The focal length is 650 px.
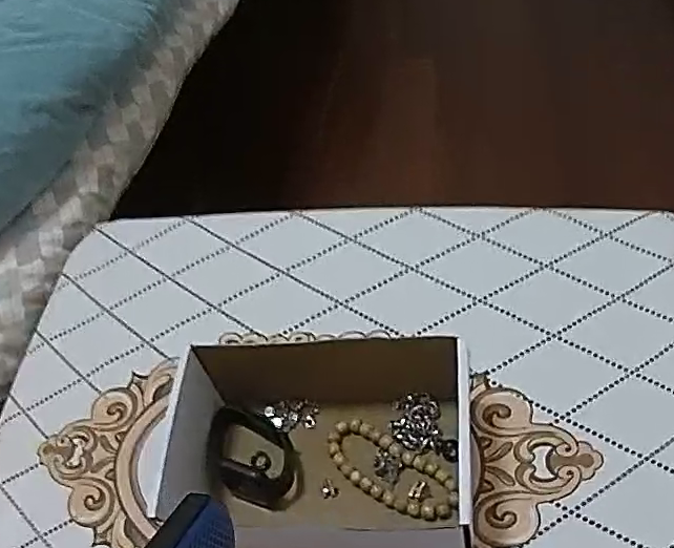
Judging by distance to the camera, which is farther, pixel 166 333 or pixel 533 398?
pixel 166 333

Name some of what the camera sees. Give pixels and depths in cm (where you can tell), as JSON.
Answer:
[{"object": "white box", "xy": [352, 542], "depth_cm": 32.6}, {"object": "band", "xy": [254, 456]}]

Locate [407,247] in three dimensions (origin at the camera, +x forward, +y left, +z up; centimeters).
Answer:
(52.5, -5.7, 2.2)

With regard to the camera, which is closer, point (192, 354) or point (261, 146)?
point (192, 354)

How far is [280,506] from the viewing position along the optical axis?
0.397 m

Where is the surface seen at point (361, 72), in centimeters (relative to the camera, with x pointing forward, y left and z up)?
(154.1, -4.5, 49.1)

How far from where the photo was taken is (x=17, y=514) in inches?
16.82

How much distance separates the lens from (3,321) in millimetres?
564

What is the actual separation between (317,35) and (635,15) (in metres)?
0.894

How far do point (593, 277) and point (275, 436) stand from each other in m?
0.265

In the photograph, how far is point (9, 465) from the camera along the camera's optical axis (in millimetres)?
455

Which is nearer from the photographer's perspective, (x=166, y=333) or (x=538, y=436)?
(x=538, y=436)

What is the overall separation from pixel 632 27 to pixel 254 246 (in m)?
1.465

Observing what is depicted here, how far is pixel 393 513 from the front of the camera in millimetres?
380

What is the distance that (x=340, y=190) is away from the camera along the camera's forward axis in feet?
4.164

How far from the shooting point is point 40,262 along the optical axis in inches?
24.07

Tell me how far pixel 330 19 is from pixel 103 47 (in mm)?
1203

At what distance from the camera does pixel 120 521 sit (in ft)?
1.350
